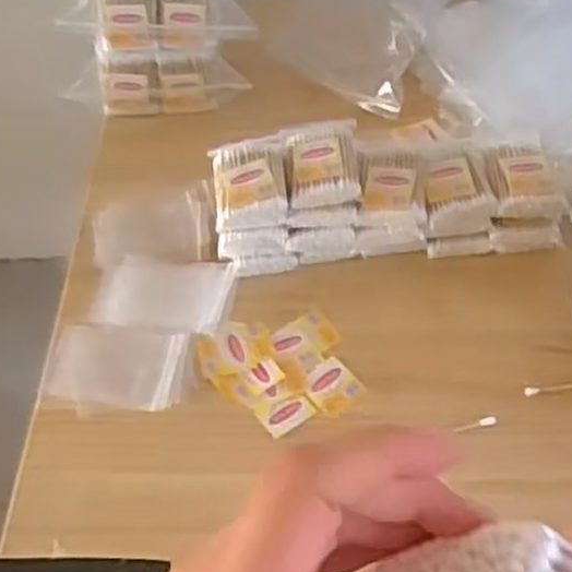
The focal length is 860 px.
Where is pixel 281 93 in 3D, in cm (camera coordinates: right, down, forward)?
(-0.5, -19.2, 85.1)

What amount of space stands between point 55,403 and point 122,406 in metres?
0.051

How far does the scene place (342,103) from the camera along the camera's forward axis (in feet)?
2.784

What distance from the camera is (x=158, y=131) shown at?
0.844 m

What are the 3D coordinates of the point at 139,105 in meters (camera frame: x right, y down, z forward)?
(-0.144, -0.178, 0.838)

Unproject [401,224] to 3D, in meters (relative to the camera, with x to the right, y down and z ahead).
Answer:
(0.092, -0.049, 0.688)

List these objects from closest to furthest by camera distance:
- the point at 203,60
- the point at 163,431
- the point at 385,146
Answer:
the point at 163,431
the point at 385,146
the point at 203,60

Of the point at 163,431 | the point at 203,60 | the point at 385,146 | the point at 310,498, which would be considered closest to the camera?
the point at 310,498

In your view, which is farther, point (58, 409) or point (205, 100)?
point (205, 100)

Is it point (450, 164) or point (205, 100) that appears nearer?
point (450, 164)

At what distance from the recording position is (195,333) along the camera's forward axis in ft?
2.259

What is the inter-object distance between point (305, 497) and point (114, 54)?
684mm

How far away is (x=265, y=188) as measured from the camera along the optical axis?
0.678 metres

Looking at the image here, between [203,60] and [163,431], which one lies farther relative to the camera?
[203,60]

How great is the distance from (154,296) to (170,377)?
77 millimetres

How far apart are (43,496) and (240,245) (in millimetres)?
242

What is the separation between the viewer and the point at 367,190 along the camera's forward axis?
694 millimetres

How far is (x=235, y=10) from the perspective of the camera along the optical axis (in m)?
0.795

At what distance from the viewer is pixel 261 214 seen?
2.215ft

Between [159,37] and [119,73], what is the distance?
57 mm

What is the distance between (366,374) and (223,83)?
342 millimetres

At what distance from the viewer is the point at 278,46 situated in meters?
0.863

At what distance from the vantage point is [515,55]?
2.484 feet
